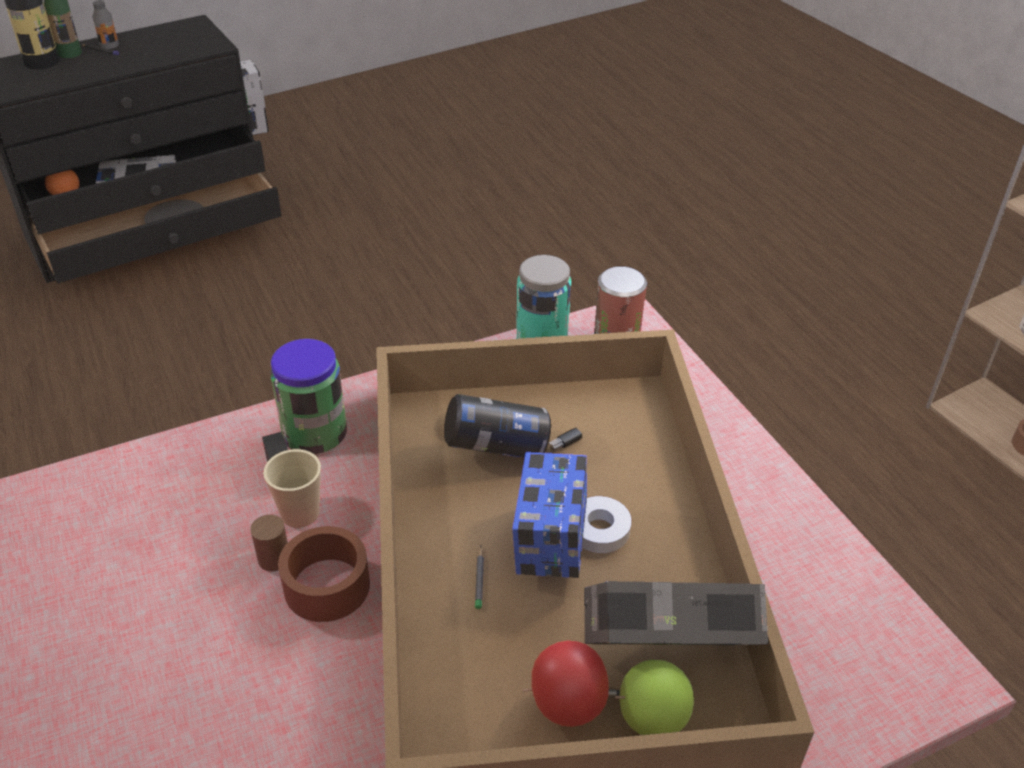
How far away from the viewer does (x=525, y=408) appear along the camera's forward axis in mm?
1319

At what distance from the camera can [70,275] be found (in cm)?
276.9

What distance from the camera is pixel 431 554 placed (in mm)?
1237

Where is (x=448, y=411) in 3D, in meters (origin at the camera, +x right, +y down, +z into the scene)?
(-0.079, 0.034, 1.324)

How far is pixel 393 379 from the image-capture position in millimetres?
1426

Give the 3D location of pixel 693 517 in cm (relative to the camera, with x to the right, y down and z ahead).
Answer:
(21.9, 16.1, 128.4)

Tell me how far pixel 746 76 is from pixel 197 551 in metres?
3.266

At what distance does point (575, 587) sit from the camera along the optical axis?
47.42 inches

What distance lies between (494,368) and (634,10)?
336.3 cm

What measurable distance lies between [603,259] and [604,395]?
1675mm

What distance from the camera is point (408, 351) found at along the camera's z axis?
1.397 metres

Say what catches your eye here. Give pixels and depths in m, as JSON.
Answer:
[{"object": "jar", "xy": [543, 298], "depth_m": 1.412}, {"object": "plug", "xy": [566, 439], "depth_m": 1.363}]

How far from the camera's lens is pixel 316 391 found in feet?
4.215

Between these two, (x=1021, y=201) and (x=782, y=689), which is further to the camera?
(x=1021, y=201)

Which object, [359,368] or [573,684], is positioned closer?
[573,684]

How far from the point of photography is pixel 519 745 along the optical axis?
1059 mm

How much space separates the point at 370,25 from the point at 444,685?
126.50 inches

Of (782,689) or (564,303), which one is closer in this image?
(782,689)
